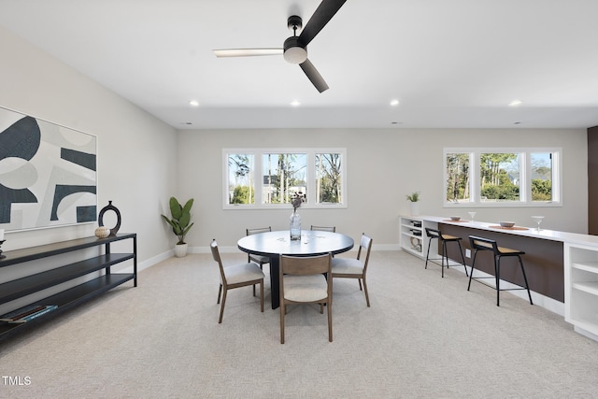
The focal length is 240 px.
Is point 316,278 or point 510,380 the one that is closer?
point 510,380

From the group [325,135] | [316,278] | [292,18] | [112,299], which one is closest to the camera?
[292,18]

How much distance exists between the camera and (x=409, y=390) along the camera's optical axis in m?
1.56

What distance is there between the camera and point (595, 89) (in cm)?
347

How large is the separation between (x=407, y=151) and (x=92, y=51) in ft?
18.5

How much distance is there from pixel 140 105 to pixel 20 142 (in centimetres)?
198

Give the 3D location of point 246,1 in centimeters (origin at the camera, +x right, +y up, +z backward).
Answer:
(-41, 154, -188)

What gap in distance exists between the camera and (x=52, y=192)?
8.73 ft

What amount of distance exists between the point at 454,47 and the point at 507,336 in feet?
9.22

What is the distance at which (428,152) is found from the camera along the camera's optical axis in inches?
222

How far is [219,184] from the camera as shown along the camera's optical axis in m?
5.49

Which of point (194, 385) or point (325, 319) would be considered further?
point (325, 319)

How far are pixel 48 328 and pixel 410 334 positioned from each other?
11.2ft

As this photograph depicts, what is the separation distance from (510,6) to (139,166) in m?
5.06

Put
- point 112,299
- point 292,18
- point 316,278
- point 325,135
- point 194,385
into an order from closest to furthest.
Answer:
1. point 194,385
2. point 292,18
3. point 316,278
4. point 112,299
5. point 325,135

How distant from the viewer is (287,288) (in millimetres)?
2168

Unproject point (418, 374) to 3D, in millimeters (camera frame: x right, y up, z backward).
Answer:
(837, -1227, -1695)

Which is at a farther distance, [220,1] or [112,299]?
[112,299]

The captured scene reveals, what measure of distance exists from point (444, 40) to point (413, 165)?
3.56 meters

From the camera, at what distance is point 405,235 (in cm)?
527

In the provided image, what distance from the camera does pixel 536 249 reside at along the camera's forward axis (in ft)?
9.14

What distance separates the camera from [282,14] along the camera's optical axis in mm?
2023

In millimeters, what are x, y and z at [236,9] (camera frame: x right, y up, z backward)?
(-506, 1546, -1968)
